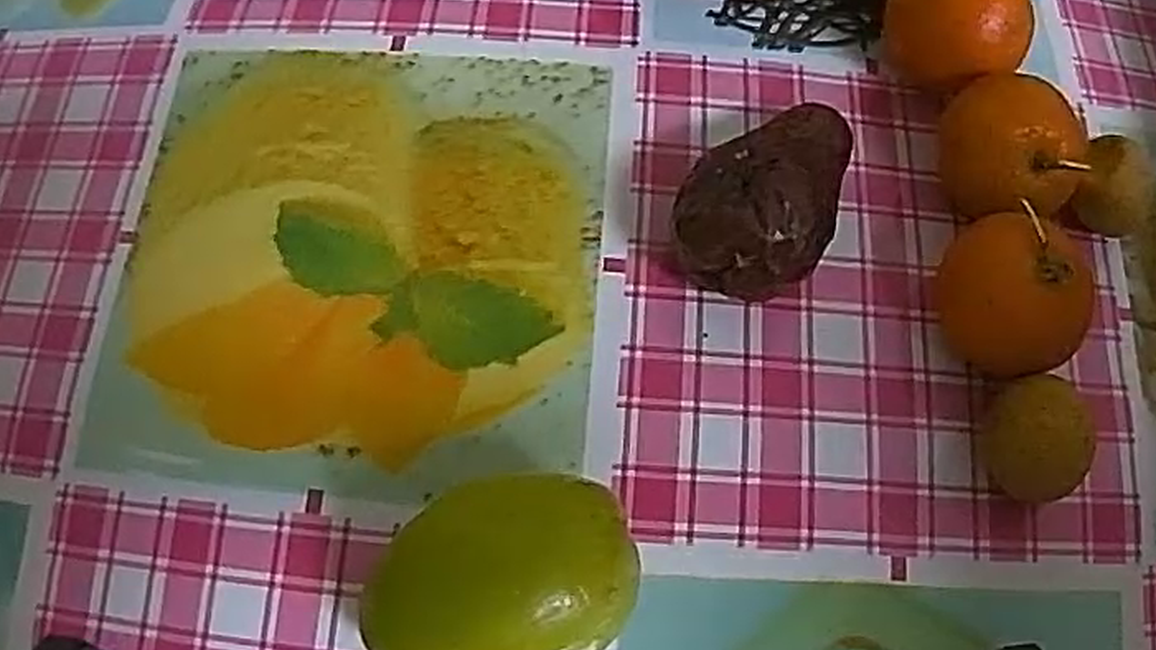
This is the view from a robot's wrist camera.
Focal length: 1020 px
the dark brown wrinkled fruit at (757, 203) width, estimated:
3.2 centimetres
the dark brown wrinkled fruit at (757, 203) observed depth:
19.4 centimetres
